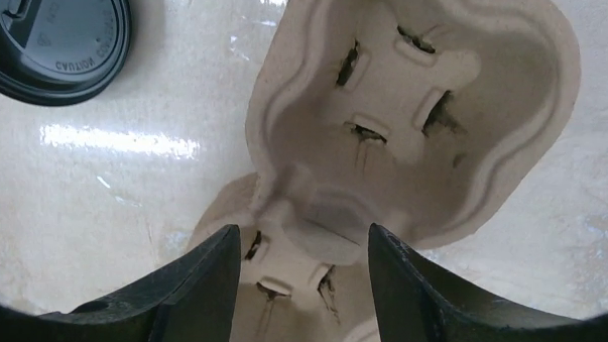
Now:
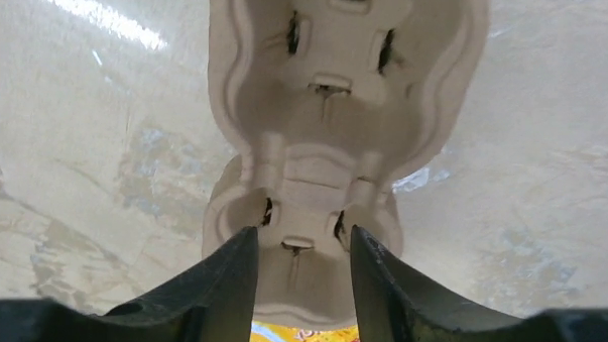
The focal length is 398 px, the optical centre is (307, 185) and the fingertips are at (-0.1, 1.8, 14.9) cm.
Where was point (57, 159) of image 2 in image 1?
[98, 290]
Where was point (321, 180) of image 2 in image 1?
[341, 229]
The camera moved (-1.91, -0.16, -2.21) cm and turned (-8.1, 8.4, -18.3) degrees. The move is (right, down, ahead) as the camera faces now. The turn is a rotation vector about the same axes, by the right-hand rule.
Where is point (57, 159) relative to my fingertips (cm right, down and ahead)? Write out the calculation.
Match in image 1: (98, 290)
Lens distortion: small
Corrected for the turn = (98, 290) rotated by (8.1, -8.4, 18.3) degrees = (6, 154)
Shift in x = 6 − 57 = -51 px
Pixels from centre = 6 − 307 = -301 px
Depth = (focal length × move right − pixels from centre × move ahead) / shift = (398 × (-1.91) − (-301) × (-2.21)) / (-51) = (-760.18 − 665.21) / (-51) = -1425.39 / (-51) = 27.9 cm
Right of the camera ≈ -17.8 cm
Down from the camera ≈ -1.8 cm
Offset = (right, down, depth) − fingertips = (-17.8, -1.8, 27.9) − (-0.1, 1.8, 14.9) = (-17.7, -3.6, 13.0) cm
Would the fingertips close on that exact spot? no
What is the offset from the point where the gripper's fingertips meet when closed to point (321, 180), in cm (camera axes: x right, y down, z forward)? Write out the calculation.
Match in image 1: (341, 229)
Lens distortion: small
Corrected for the turn = (341, 229) rotated by (8.1, -8.4, 18.3) degrees = (277, 173)
Shift in x = 277 − 321 = -44 px
Pixels from centre = 277 − 307 = -30 px
Depth = (focal length × move right − pixels from centre × move ahead) / shift = (398 × (-1.91) − (-30) × (-2.21)) / (-44) = (-760.18 − 66.3) / (-44) = -826.48 / (-44) = 18.8 cm
Right of the camera = (x − centre x) × depth / focal length = (321 − 307) × 18.8 / 398 = 0.7 cm
Down from the camera = (y − centre y) × depth / focal length = (180 − 185) × 18.8 / 398 = -0.2 cm
Offset = (right, down, depth) − fingertips = (0.7, -0.2, 18.8) − (-0.1, 1.8, 14.9) = (0.8, -2.0, 3.9) cm
Would the fingertips close on that exact spot? no
